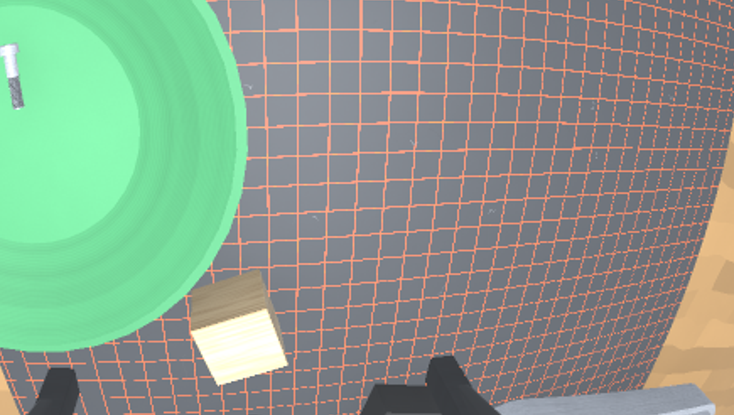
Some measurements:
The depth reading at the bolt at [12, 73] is 11.7 cm.
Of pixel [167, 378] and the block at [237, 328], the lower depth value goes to the block at [237, 328].
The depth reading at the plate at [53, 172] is 13.7 cm.
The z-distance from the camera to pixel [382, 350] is 20.8 cm.
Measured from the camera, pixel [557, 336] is 23.8 cm away.
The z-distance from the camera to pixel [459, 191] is 18.7 cm.
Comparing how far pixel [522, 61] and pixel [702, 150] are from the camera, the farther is pixel [702, 150].
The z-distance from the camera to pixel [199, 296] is 16.7 cm.
